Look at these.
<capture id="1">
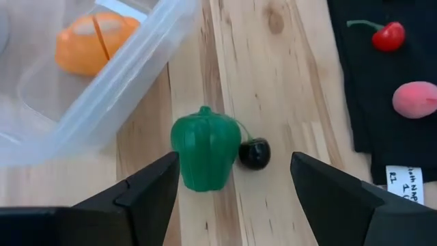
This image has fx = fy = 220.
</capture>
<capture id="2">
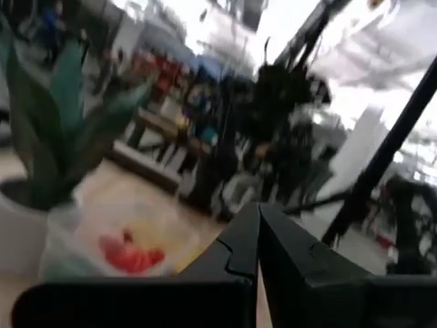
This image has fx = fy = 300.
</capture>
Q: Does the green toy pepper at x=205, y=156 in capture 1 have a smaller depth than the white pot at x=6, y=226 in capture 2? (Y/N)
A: Y.
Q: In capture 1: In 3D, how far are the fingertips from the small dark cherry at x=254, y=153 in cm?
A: 5.9 cm.
